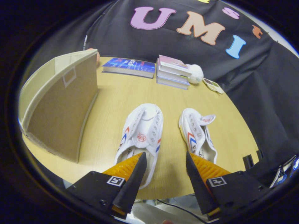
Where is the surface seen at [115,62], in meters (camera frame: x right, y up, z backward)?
(-0.196, 0.295, -0.462)

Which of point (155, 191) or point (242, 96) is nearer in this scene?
point (155, 191)

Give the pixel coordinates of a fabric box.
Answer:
(59, 115)

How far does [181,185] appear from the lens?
0.167m

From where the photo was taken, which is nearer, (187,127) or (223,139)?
(187,127)

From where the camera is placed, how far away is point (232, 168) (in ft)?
0.654

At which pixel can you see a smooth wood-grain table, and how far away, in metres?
(174,102), 0.377 metres

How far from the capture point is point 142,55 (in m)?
0.695

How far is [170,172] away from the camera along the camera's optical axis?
7.49 inches

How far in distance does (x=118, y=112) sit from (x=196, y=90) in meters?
0.424

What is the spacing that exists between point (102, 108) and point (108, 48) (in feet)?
2.295

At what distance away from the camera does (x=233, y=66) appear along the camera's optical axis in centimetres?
61.0

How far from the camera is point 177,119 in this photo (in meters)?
0.316

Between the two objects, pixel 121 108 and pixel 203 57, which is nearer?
pixel 121 108

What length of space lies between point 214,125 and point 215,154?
0.642 ft

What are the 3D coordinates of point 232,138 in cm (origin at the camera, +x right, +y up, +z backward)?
(33.6, -12.6, -30.1)

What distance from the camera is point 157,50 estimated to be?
2.146 feet

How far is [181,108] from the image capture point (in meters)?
0.362

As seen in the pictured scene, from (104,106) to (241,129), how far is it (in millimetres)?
618
